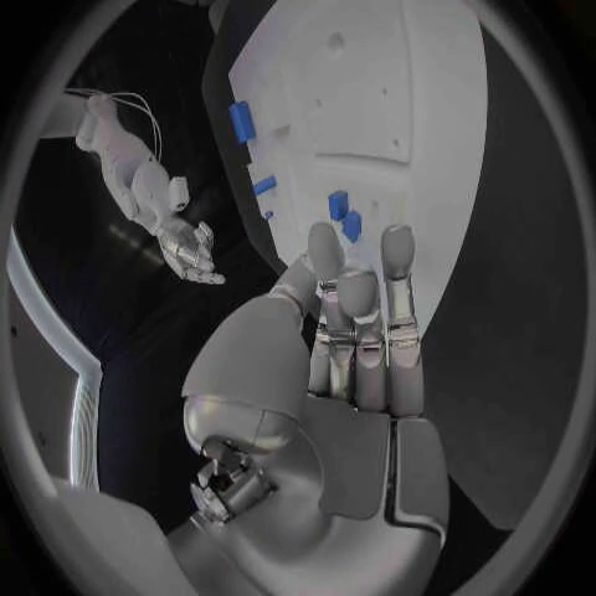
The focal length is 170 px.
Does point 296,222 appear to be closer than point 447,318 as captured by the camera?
No

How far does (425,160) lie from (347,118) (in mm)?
72

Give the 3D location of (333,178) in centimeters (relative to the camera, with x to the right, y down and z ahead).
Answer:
(3.7, -10.7, 16.6)

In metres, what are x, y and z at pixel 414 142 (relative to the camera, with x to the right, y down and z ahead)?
(0.082, -0.090, 0.083)

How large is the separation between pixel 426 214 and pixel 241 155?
0.432m

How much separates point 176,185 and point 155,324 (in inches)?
34.48

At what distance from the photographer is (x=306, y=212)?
0.249 m

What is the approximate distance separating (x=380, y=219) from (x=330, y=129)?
85 millimetres

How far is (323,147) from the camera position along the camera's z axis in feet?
0.488

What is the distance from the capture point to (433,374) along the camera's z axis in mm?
172

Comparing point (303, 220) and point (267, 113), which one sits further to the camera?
point (303, 220)

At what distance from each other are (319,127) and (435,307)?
7.33 inches

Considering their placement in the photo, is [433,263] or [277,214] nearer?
[433,263]

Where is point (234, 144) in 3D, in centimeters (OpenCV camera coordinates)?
(-18.1, -33.8, 36.6)

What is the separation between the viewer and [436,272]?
119mm

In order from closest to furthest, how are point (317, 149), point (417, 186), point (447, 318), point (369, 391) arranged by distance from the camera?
point (369, 391) < point (417, 186) < point (447, 318) < point (317, 149)

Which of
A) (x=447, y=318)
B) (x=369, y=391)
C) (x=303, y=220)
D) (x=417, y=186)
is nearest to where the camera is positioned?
(x=369, y=391)

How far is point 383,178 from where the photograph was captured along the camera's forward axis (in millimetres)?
121

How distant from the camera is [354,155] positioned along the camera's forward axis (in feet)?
0.432

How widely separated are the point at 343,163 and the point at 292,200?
128 mm

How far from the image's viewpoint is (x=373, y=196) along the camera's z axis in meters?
0.137

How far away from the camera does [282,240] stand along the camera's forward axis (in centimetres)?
38.1

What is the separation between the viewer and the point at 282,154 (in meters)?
0.218
